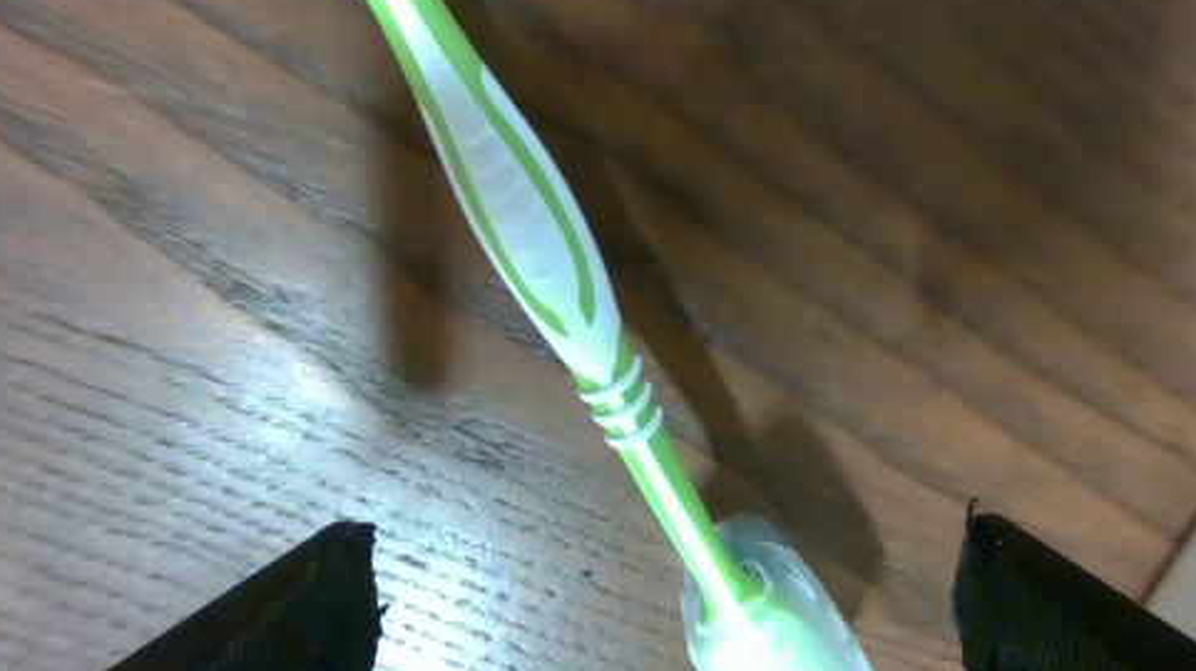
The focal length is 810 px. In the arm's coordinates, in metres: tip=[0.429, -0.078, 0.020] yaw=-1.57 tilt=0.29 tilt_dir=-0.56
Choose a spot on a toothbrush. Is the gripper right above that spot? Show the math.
Toothbrush: at (779, 659)
Going straight down, the gripper lands at: (610, 450)
Error right in the picture ≈ 0.021 m
Error up in the picture ≈ -0.022 m
Picture right, in the arm's axes = (cos(yaw), sin(yaw)) = (cos(-1.57), sin(-1.57)) = (0.001, -1.000)
Picture up, in the arm's axes = (-sin(yaw), cos(yaw)) = (1.000, 0.001)
Move = error right * picture right + error up * picture up = 0.021 * (0.001, -1.000) + (-0.022) * (1.000, 0.001) = (-0.022, -0.021) m
New position = tip + move = (0.429, -0.078) + (-0.022, -0.021) = (0.407, -0.099) m
Length of the move = sqrt((-0.022)^2 + (-0.021)^2) = 0.030 m
Lined up (within 0.02 m)? 0.030 >= 0.02, so no
